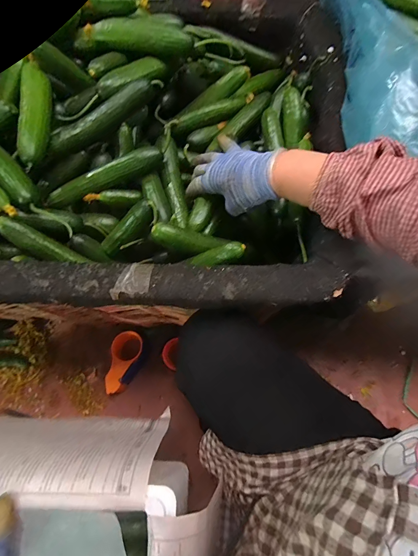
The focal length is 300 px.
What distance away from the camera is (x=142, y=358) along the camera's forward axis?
80.7 centimetres

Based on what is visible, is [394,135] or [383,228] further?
[394,135]

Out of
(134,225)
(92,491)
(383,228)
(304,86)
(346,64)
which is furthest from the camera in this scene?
(304,86)

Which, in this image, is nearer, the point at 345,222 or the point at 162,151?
the point at 345,222

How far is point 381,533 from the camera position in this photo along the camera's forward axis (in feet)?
0.582

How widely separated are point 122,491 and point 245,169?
1.344 ft

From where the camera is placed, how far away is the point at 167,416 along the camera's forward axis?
1.864 feet

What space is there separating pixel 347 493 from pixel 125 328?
0.697 meters

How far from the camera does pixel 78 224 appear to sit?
446 mm

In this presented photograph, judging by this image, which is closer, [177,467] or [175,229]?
[175,229]

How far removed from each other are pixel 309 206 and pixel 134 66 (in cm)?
35.8

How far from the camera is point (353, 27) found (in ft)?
1.550

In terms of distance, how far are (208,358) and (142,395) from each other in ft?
1.369

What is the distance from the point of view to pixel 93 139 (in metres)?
0.457

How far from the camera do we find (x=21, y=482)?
0.349 metres

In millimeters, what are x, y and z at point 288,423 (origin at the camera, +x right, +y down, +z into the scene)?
(117, 214, 444)

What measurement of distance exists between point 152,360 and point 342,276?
604mm

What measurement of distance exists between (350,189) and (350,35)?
0.351 m

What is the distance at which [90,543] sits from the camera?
35.5 centimetres

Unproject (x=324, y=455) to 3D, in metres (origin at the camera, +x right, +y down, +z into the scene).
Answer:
(0.145, 0.224, 0.380)

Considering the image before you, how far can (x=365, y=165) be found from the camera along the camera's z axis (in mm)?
306

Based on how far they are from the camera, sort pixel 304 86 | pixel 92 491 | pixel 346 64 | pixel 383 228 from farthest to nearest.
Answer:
pixel 304 86
pixel 346 64
pixel 92 491
pixel 383 228

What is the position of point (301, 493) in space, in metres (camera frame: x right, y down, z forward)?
(0.096, 0.223, 0.312)
